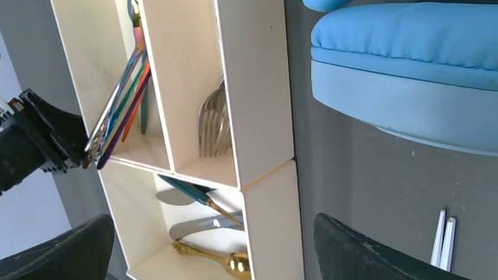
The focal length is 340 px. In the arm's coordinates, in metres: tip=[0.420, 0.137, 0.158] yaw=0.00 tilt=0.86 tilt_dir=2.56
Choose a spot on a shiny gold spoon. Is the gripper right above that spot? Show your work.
Shiny gold spoon: pixel (235, 264)
Going straight down, the gripper lands at: (352, 142)
Error right in the picture ≈ -0.096 m
Error up in the picture ≈ -0.161 m
Picture right, in the arm's axes = (cos(yaw), sin(yaw)) = (cos(0.00), sin(0.00)) = (1.000, 0.000)
Picture up, in the arm's axes = (-sin(yaw), cos(yaw)) = (0.000, 1.000)
Move = error right × picture right + error up × picture up = -0.096 × (1.000, 0.000) + (-0.161) × (0.000, 1.000) = (-0.096, -0.161) m
Goal = tip + move = (0.420, 0.137) + (-0.096, -0.161) = (0.324, -0.024) m
Length of the move = √((-0.096)² + (-0.161)²) = 0.187 m
Lined up (within 0.02 m)? 0.187 ≥ 0.02, so no
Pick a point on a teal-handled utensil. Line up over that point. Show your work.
Teal-handled utensil: pixel (191, 193)
Going straight down, the gripper lands at: (352, 142)
Error right in the picture ≈ -0.157 m
Error up in the picture ≈ -0.095 m
Picture right, in the arm's axes = (cos(yaw), sin(yaw)) = (cos(0.00), sin(0.00)) = (1.000, 0.000)
Picture up, in the arm's axes = (-sin(yaw), cos(yaw)) = (0.000, 1.000)
Move = error right × picture right + error up × picture up = -0.157 × (1.000, 0.000) + (-0.095) × (0.000, 1.000) = (-0.157, -0.095) m
Goal = tip + move = (0.420, 0.137) + (-0.157, -0.095) = (0.263, 0.042) m
Length of the move = √((-0.157)² + (-0.095)²) = 0.184 m
Lined up before moving (within 0.02 m)? 0.184 ≥ 0.02, so no
